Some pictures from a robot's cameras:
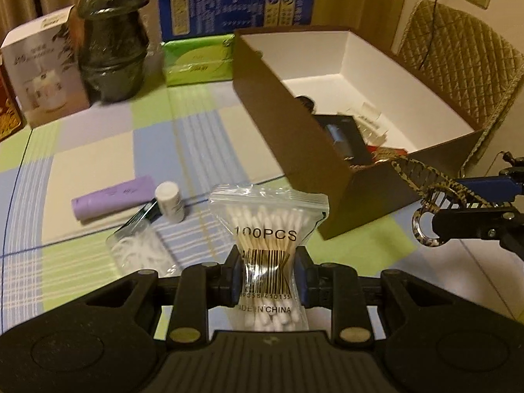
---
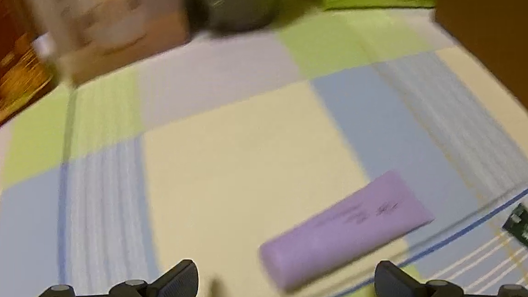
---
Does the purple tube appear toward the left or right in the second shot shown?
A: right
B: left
A
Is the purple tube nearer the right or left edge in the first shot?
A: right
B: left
B
